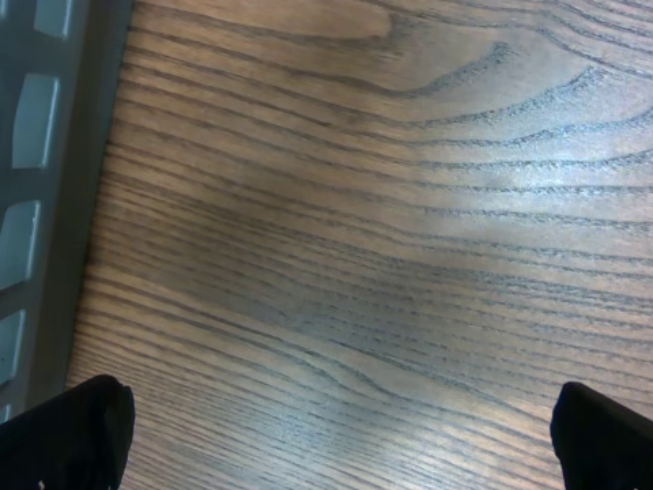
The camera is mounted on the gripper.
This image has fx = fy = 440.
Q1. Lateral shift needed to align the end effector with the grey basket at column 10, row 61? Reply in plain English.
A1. 79 mm left, approximately.

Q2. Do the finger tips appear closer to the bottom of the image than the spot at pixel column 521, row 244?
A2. Yes.

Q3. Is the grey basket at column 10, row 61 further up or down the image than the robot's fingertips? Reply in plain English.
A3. The grey basket at column 10, row 61 is further up in the image.

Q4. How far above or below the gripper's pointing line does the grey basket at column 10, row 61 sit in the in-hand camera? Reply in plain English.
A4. Offset is 66 mm up.

